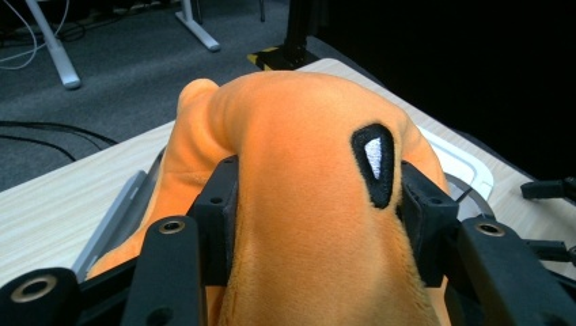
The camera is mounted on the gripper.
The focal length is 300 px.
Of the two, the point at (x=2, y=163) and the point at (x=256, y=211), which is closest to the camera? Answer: the point at (x=256, y=211)
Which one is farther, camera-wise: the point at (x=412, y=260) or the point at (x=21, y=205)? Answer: the point at (x=21, y=205)
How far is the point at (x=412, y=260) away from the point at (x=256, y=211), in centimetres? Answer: 4.4 cm
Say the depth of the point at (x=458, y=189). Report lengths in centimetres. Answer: 21.8 cm
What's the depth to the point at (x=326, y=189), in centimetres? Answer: 8.0 cm
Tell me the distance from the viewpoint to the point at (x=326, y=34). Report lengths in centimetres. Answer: 161.0 cm
